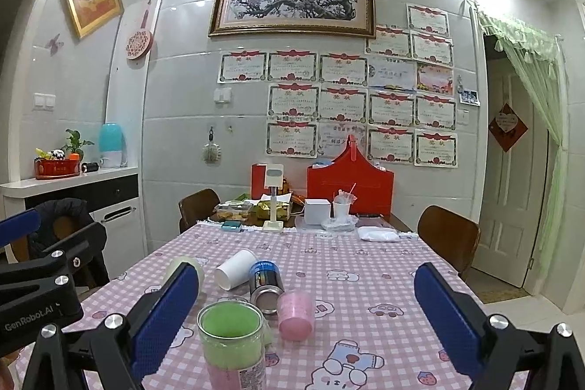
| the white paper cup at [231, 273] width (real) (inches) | 2.3 |
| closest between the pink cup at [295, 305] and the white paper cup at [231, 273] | pink cup |
